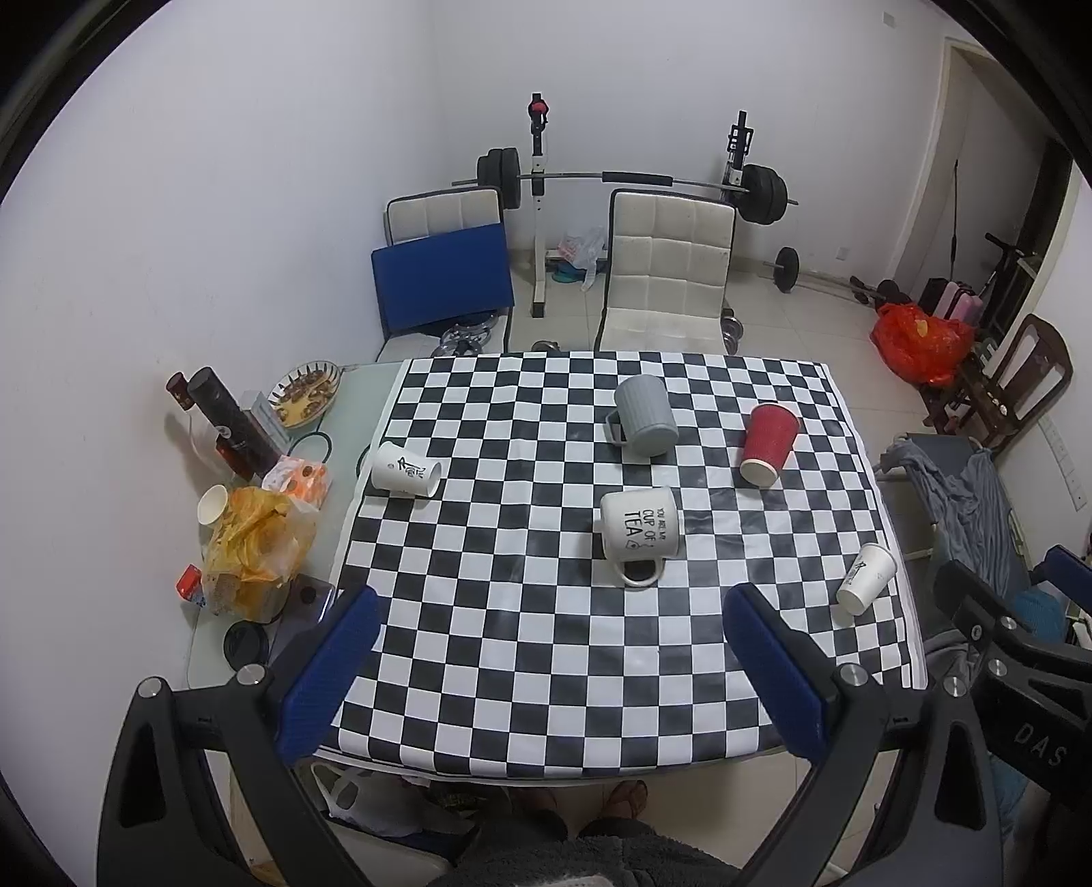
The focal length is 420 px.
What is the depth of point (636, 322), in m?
1.336
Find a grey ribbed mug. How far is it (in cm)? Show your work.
Pixel: (642, 420)
Edge pixels: (626, 379), (649, 456)
Span in pixels = sqrt((649 - 626)^2 + (456 - 379)^2) = 80 px
Physical span ≈ 12.5 cm
Depth = focal length * physical span / span in pixels = 420 * 12.5 / 80 = 65.6 cm
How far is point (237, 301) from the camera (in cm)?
60.8
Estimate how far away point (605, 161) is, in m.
1.832
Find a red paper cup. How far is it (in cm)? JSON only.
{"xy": [771, 429], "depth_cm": 57.9}
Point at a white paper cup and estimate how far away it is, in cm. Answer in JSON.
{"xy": [870, 574], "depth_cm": 44.5}
